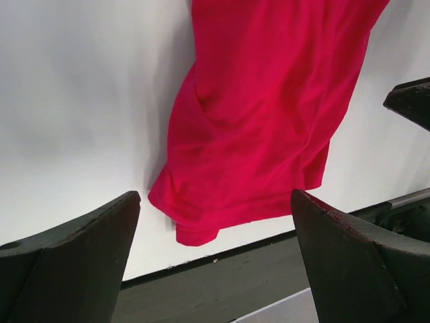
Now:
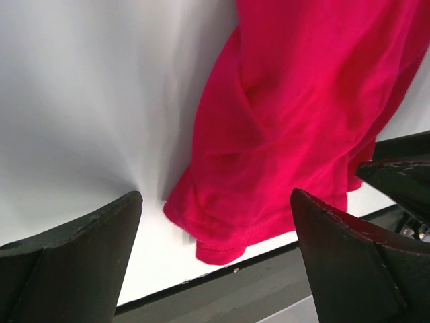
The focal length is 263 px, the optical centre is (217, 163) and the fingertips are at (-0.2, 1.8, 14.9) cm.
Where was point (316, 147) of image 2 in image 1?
[272, 148]
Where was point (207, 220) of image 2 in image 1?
[182, 204]
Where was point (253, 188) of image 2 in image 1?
[218, 179]
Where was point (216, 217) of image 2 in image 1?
[189, 202]
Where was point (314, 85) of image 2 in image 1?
[262, 98]
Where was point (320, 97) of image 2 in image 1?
[270, 109]
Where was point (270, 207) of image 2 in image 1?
[236, 197]
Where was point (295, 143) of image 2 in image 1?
[253, 144]
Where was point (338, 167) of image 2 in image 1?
[294, 166]
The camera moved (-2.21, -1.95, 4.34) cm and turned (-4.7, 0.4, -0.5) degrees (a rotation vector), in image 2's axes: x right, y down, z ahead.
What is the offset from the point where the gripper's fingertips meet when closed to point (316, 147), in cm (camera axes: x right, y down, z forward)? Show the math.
Same point in image 1: (272, 148)
Lens distortion: small
Corrected for the turn = (272, 148) rotated by (4.7, -0.4, 0.5) degrees = (271, 127)
Parallax in x = 271 - 316 = -45 px
Pixels from centre = 271 - 217 = 54 px
Depth = (focal length × move right - pixels from centre × move ahead) / parallax = (263 × (-2.21) - 54 × 4.34) / (-45) = (-581.23 - 234.36) / (-45) = -815.59 / (-45) = 18.1 cm
Right of the camera = (x - centre x) × depth / focal length = (316 - 217) × 18.1 / 263 = 6.8 cm
Down from the camera = (y - centre y) × depth / focal length = (147 - 163) × 18.1 / 263 = -1.1 cm
Offset = (right, down, depth) - fingertips = (6.8, -1.1, 18.1) - (-0.2, 1.8, 14.9) = (7.0, -2.9, 3.2) cm
Between the fingers? no
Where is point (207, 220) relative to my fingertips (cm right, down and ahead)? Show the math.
Same point in image 1: (182, 204)
Lens distortion: small
Corrected for the turn = (182, 204) rotated by (4.7, -0.4, 0.5) degrees = (180, 182)
Parallax in y = 182 - 220 = -38 px
Pixels from centre = 182 - 163 = 19 px
Depth = (focal length × move down - pixels from centre × move ahead) / parallax = (263 × (-1.95) - 19 × 4.34) / (-38) = (-512.85 - 82.46) / (-38) = -595.31 / (-38) = 15.7 cm
Right of the camera = (x - centre x) × depth / focal length = (207 - 217) × 15.7 / 263 = -0.6 cm
Down from the camera = (y - centre y) × depth / focal length = (220 - 163) × 15.7 / 263 = 3.4 cm
Offset = (right, down, depth) - fingertips = (-0.6, 3.4, 15.7) - (-0.2, 1.8, 14.9) = (-0.4, 1.6, 0.8) cm
Between the fingers? maybe
